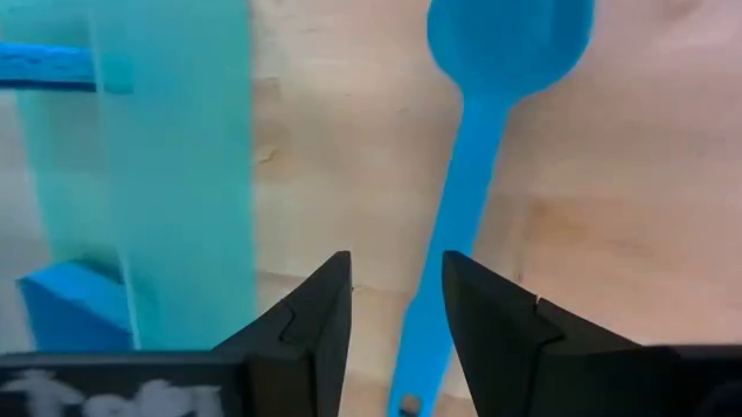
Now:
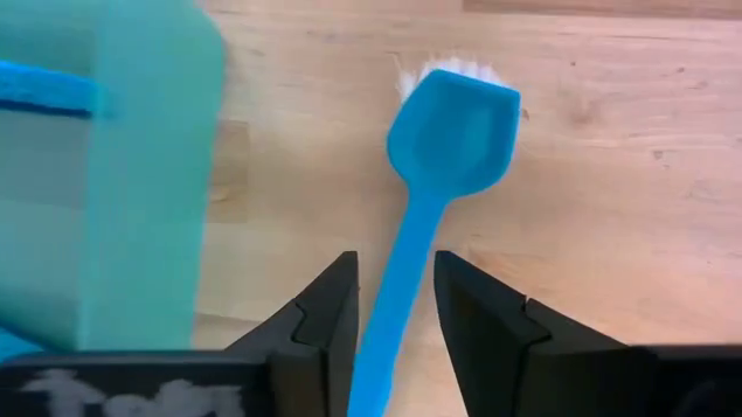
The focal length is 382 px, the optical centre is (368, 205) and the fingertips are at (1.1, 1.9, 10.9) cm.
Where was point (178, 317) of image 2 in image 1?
[237, 274]
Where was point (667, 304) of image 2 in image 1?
out of view
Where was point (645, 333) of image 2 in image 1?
out of view
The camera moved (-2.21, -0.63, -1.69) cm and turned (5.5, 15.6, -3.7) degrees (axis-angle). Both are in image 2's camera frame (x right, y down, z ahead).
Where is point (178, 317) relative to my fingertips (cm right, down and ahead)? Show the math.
In image 1: (237, 274)
Lens distortion: small
Without the rotation = (237, 274) rotated by (-5.5, -15.6, 3.7) degrees = (93, 313)
Disparity in x = 93 - 178 = -85 px
Pixels from centre = 93 - 368 = -275 px
Depth = (focal length * move right - pixels from centre * move ahead) / disparity = (382 * (-2.21) - (-275) * (-1.69)) / (-85) = (-844.22 - 464.75) / (-85) = -1308.97 / (-85) = 15.4 cm
Right of the camera = (x - centre x) * depth / focal length = (178 - 368) * 15.4 / 382 = -7.7 cm
Down from the camera = (y - centre y) * depth / focal length = (317 - 205) * 15.4 / 382 = 4.5 cm
From the fingertips = (right, down, depth) - fingertips = (-7.7, 4.5, 15.4) - (1.1, 1.9, 10.9) = (-8.8, 2.6, 4.5) cm
Between the fingers? no
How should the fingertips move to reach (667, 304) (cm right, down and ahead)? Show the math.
In image 1: out of view, so can't triangulate
Estimated depth: about 14.4 cm
Right of the camera: about 11.5 cm
Down from the camera: about 3.8 cm
From the fingertips = (right, down, depth) - fingertips = (11.5, 3.8, 14.4) - (1.1, 1.9, 10.9) = (10.4, 1.9, 3.5) cm
Between the fingers? no
